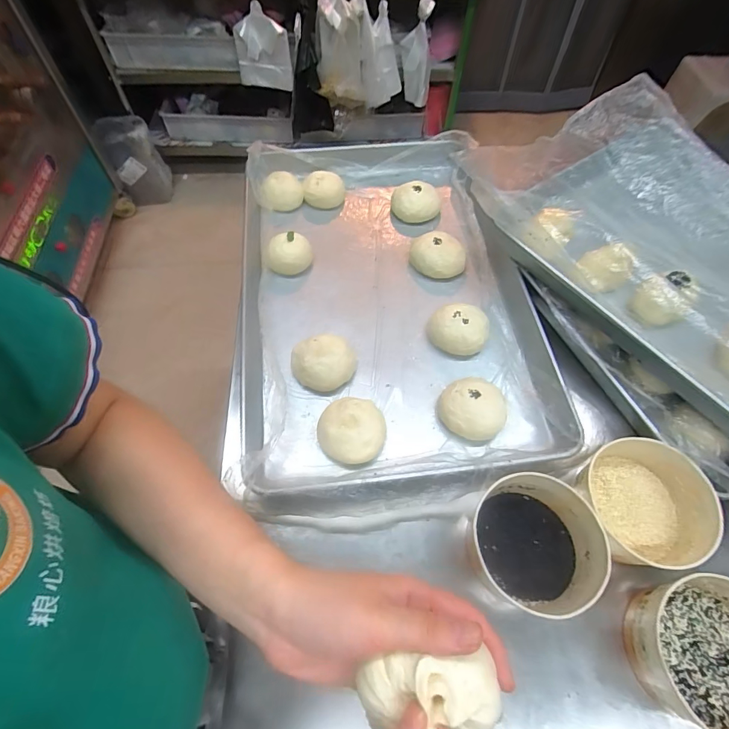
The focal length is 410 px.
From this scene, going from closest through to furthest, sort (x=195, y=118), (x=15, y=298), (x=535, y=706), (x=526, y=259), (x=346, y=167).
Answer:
(x=15, y=298) → (x=535, y=706) → (x=526, y=259) → (x=346, y=167) → (x=195, y=118)

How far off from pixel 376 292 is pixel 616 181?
1.456ft

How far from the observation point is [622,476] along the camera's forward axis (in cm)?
49.1

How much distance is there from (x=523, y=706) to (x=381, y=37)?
1.991 meters

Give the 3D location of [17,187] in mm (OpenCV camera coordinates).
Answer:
(-1060, -542, 1252)

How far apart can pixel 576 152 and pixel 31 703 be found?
85.8 centimetres

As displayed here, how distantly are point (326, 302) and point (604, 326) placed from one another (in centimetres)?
39.3

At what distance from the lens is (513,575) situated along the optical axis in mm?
446

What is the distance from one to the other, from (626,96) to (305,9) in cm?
146.4

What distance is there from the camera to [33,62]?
139.9 cm

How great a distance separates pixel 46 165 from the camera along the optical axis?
1.433m

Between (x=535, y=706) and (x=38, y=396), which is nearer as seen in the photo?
(x=38, y=396)

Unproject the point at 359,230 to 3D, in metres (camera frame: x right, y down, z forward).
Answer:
(-0.008, -0.234, 0.715)

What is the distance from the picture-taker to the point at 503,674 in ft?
0.768

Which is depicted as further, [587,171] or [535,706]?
[587,171]

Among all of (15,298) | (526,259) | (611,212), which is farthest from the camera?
(611,212)

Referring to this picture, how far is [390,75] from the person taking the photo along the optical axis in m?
1.648

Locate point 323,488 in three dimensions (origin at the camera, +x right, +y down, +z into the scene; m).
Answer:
(-0.045, 0.135, 0.446)

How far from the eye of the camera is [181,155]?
215.9cm

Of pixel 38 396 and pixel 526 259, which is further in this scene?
pixel 526 259

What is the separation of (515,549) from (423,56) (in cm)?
189.5

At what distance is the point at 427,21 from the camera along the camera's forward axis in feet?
5.165

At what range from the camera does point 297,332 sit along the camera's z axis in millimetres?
607
